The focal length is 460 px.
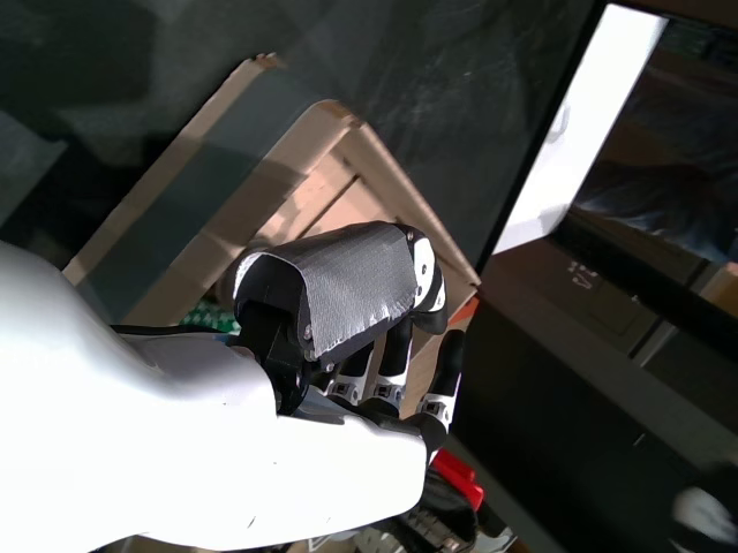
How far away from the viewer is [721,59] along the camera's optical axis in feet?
1.66

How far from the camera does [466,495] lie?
1187 millimetres

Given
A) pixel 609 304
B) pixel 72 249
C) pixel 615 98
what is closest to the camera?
pixel 72 249

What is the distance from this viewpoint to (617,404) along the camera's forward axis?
2.08 meters

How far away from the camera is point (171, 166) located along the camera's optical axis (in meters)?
0.23

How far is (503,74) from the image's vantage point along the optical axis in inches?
15.25

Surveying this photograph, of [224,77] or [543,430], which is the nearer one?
[224,77]

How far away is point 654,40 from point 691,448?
6.468 ft

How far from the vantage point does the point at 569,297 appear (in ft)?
6.78

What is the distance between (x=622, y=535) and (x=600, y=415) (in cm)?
69.6

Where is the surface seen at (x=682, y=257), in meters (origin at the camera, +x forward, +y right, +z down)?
(1.692, 1.165, -0.081)

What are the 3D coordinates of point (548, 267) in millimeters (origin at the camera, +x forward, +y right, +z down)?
(2086, 807, -51)

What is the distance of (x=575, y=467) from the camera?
236.8 cm

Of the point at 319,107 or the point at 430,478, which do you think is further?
the point at 430,478

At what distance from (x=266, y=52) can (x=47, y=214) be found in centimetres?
13.8

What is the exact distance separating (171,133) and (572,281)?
80.66 inches

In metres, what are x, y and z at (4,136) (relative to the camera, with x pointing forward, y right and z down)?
(0.188, -0.155, -0.060)

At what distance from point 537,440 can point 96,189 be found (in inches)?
105.18

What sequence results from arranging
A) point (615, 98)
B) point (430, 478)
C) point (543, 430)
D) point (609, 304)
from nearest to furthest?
point (615, 98) → point (430, 478) → point (609, 304) → point (543, 430)

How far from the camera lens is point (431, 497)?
3.868ft

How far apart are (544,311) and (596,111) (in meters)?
1.77

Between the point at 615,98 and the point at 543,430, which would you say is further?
the point at 543,430

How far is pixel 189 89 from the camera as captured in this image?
8.93 inches
